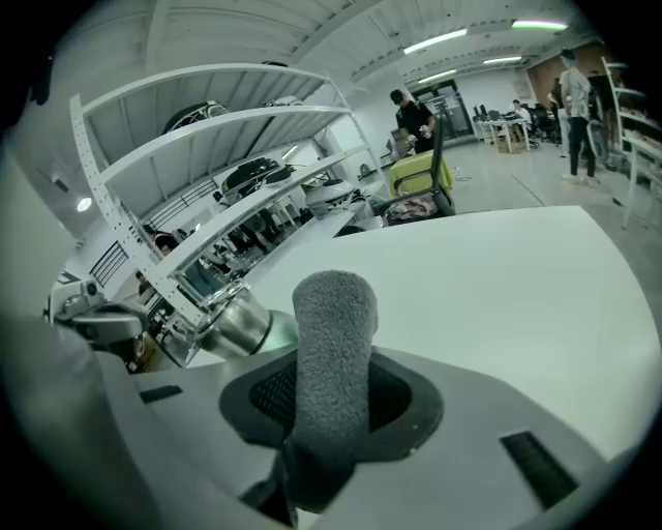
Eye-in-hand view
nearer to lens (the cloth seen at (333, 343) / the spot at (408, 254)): the cloth seen at (333, 343)
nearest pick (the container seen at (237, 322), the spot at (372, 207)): the container seen at (237, 322)
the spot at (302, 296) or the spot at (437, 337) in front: the spot at (302, 296)
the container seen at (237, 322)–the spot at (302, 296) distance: 5 centimeters
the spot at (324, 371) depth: 6 centimeters
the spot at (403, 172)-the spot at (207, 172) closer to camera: the spot at (207, 172)
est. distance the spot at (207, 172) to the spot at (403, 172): 200 centimeters
